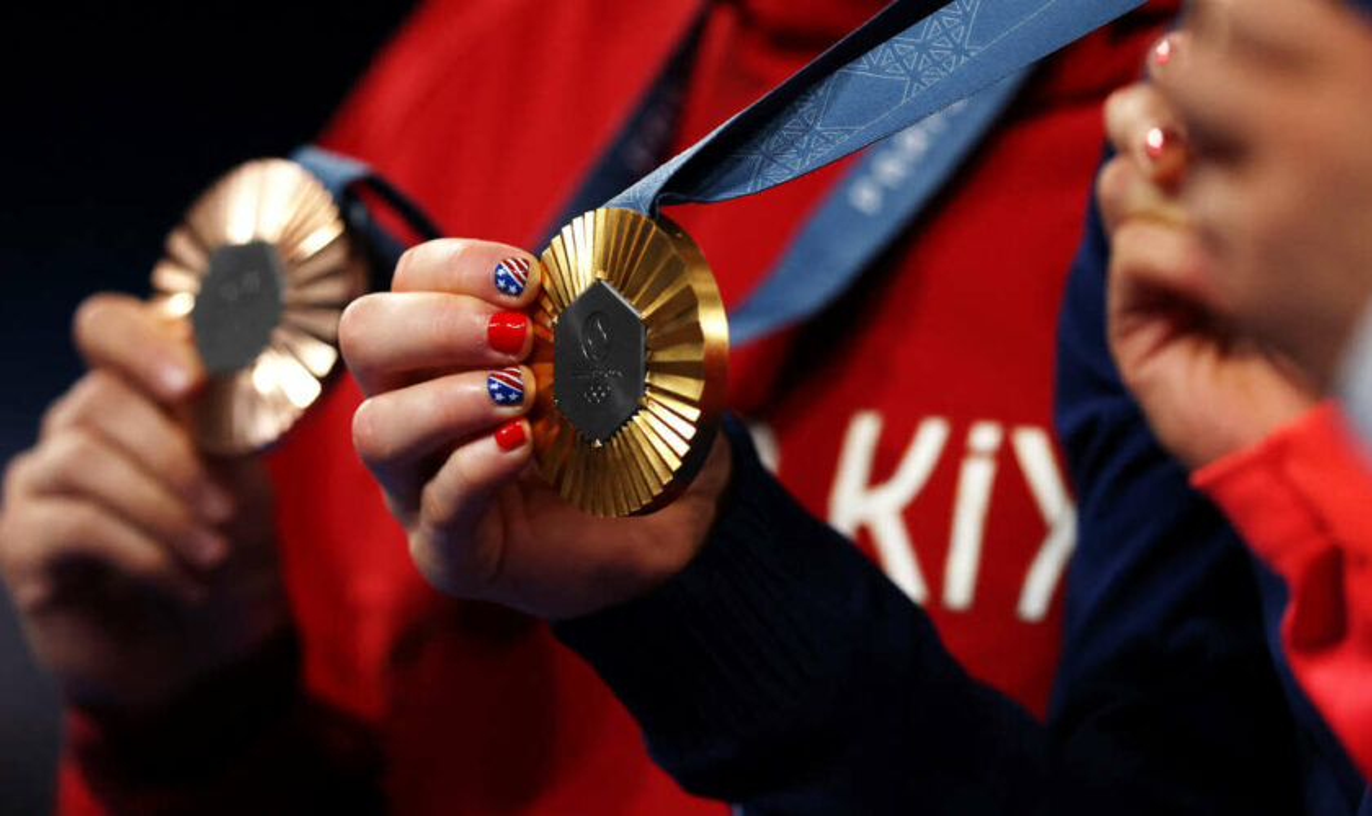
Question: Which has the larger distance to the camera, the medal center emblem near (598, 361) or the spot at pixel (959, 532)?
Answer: The spot at pixel (959, 532)

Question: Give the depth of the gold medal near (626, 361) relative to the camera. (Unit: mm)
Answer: About 471 mm

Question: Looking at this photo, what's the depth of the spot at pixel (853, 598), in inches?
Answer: About 22.1 in

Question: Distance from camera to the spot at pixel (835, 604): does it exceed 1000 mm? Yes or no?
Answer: No

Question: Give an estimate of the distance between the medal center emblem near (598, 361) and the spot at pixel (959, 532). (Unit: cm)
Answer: About 27.4 cm

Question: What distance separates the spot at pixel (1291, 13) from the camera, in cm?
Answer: About 46.1 cm

